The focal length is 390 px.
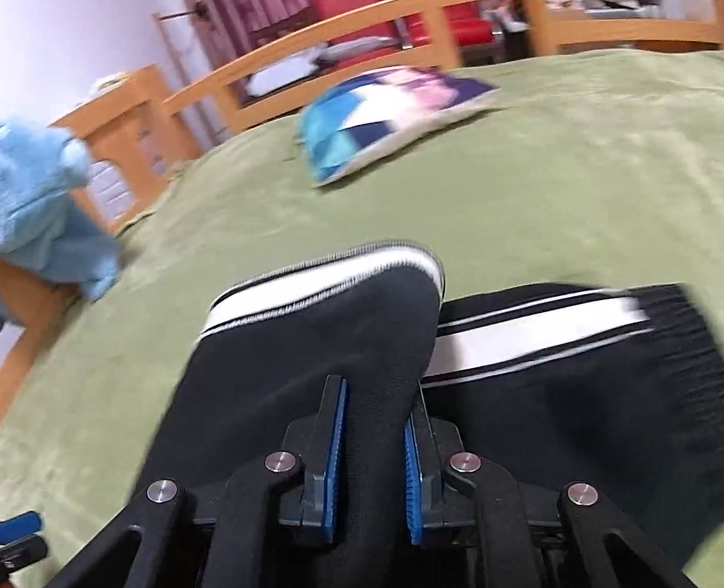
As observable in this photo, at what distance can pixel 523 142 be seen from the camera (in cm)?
50.6

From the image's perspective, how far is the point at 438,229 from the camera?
419mm

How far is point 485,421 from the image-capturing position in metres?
0.22

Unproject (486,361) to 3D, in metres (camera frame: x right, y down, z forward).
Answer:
(0.081, 0.044, 0.242)

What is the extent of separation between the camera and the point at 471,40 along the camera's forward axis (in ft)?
4.65

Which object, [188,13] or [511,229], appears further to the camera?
[188,13]

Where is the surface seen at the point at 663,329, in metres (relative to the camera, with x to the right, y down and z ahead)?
(0.188, 0.023, 0.187)

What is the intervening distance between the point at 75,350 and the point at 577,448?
2.380 ft

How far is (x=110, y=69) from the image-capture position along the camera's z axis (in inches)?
54.46

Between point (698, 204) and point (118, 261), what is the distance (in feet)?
3.22

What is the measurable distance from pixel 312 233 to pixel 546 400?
0.38 m

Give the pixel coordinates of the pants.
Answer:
[303, 383]

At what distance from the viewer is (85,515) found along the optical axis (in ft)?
0.89

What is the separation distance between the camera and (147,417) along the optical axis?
0.35m

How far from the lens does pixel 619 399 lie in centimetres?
17.6

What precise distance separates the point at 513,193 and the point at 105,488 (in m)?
0.56

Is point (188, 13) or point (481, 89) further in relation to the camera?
point (188, 13)
